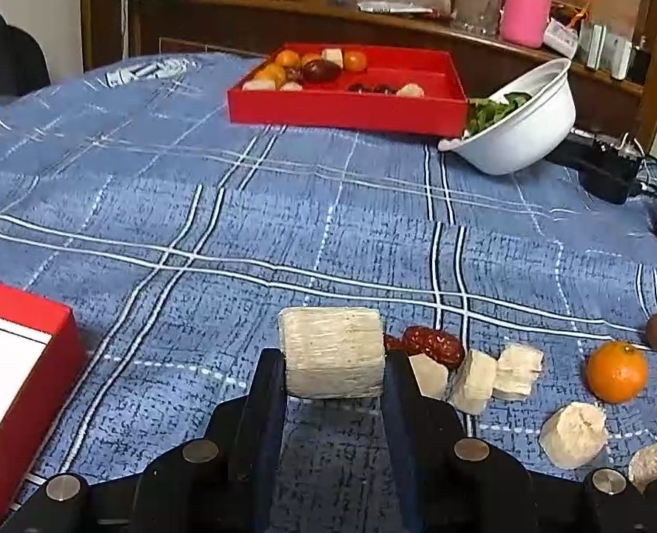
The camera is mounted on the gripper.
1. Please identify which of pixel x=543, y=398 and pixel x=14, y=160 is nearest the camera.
pixel x=543, y=398
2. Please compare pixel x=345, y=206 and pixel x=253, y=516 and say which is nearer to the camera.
pixel x=253, y=516
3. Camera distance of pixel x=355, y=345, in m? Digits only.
0.116
